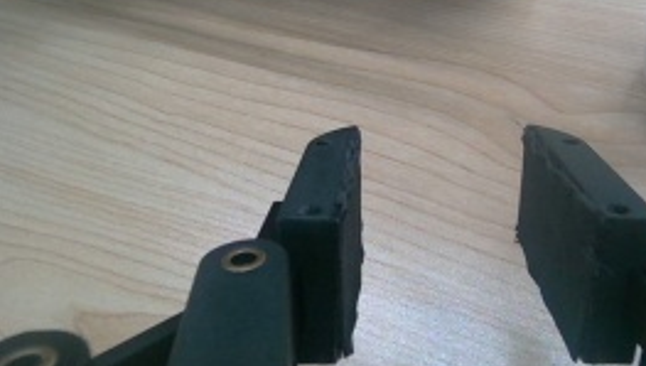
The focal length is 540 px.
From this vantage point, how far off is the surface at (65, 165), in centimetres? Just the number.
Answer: 21
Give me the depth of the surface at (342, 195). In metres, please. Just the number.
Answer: 0.08
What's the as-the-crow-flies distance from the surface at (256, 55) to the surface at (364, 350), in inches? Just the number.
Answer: 5
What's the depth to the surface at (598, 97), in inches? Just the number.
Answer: 7
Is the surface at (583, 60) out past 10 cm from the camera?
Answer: Yes
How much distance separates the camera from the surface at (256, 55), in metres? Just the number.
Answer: 0.23
